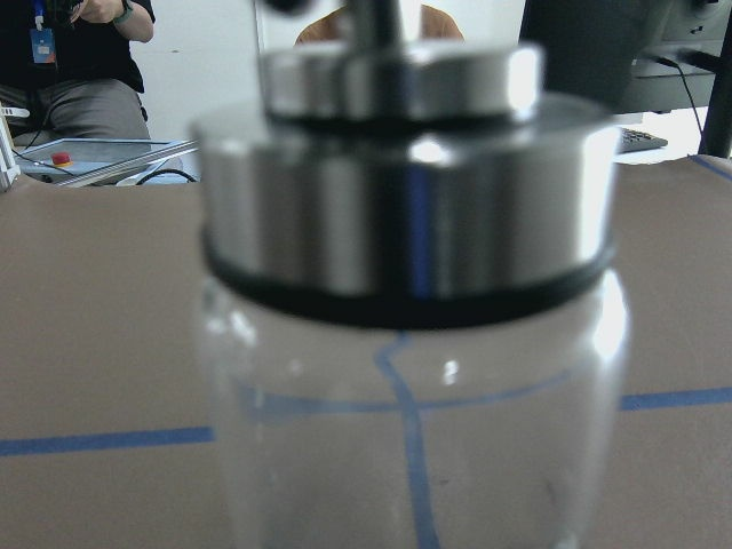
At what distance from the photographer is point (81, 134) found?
52.16 inches

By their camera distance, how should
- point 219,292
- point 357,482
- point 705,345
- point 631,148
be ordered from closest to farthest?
point 357,482 → point 705,345 → point 219,292 → point 631,148

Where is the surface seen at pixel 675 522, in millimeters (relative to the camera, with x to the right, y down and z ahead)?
(117, 95, 200)

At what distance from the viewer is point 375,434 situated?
24.0 centimetres

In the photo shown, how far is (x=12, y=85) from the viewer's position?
1.384m

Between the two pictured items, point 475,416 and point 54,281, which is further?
point 54,281

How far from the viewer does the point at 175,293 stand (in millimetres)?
369

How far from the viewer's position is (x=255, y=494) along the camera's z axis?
0.705 ft

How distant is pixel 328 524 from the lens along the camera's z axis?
0.202 metres

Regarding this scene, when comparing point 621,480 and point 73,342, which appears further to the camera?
point 73,342

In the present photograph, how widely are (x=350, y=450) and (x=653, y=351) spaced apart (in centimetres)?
18.4

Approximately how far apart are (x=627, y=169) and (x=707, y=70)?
291 mm

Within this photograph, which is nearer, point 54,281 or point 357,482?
point 357,482

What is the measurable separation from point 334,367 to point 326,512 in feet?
0.278

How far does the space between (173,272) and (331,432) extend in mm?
215

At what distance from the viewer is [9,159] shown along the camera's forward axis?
1.828ft

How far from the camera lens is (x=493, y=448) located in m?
0.233

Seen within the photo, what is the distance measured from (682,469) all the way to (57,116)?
1562mm

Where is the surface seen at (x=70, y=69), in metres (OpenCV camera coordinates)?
(-0.792, -0.543, 1.406)

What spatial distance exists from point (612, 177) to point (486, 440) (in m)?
0.454

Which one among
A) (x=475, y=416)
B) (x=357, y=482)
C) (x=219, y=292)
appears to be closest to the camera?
(x=357, y=482)

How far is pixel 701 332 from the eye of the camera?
315 millimetres

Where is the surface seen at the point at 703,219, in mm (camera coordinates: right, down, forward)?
(304, -49, 477)
